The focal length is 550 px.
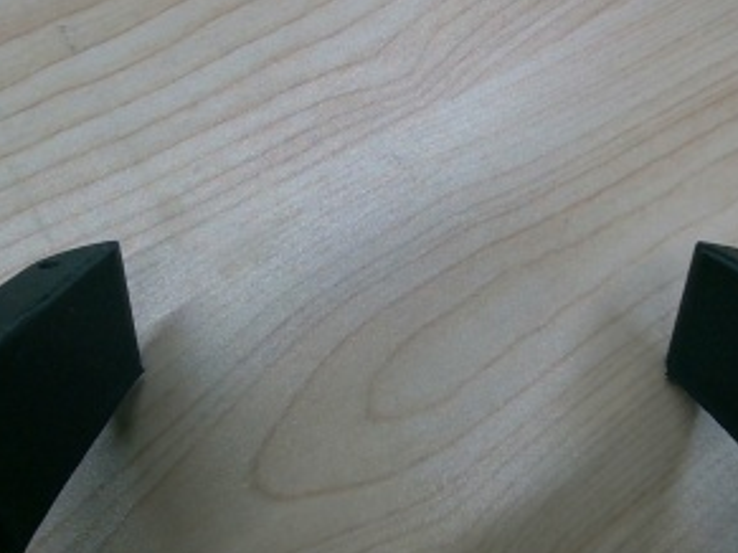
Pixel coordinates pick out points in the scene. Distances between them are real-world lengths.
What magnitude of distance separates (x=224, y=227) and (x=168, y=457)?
43 mm

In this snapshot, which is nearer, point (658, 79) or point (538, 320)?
point (538, 320)

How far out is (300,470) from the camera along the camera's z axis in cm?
9.1

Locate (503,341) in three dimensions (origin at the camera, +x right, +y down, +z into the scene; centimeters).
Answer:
(2.4, 1.2, 9.9)

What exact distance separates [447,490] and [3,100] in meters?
0.12

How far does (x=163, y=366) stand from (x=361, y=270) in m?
0.04

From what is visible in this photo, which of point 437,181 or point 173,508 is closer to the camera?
point 173,508

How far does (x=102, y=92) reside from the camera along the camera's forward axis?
0.12m

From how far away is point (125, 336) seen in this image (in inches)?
3.20

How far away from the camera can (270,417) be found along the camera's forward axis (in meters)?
0.09

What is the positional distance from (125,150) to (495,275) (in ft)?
0.26

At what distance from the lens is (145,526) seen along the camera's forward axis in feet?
0.29

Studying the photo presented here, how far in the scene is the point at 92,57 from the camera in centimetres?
12.1

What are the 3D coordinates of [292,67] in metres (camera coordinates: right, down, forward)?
(-0.017, -0.046, 0.120)

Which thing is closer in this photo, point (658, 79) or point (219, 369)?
point (219, 369)

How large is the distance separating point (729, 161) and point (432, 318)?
72 mm

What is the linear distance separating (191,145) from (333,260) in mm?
39

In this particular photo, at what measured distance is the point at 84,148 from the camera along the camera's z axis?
0.11 m

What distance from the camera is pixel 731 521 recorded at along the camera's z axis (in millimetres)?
89

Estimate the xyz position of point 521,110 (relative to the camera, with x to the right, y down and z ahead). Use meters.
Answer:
(0.032, -0.035, 0.117)

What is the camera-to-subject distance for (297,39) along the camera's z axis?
12.3 centimetres
